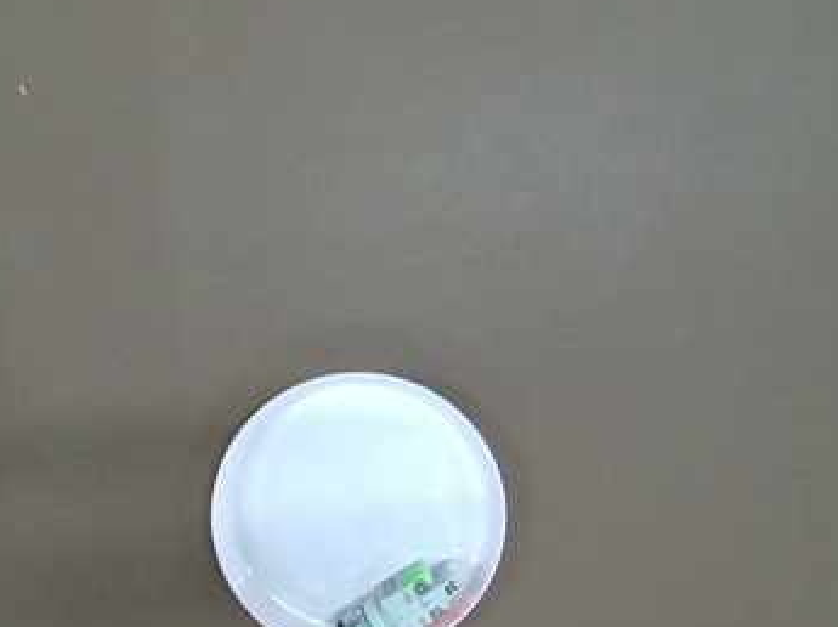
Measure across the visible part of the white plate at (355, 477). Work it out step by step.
Physical span ≈ 18.3 cm
Opposite edges: (212, 516), (504, 516)
Span in the image = 504 − 212 = 292 px
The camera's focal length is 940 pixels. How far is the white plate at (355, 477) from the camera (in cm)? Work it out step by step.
Distance from the camera = focal length × physical span / span in the image = 940 × 18.3 / 292 = 58.9 cm
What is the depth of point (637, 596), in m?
0.610
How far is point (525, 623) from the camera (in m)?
0.613
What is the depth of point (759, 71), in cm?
56.9
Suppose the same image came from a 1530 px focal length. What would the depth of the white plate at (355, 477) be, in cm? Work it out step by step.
Distance from the camera = focal length × physical span / span in the image = 1530 × 18.3 / 292 = 95.9 cm
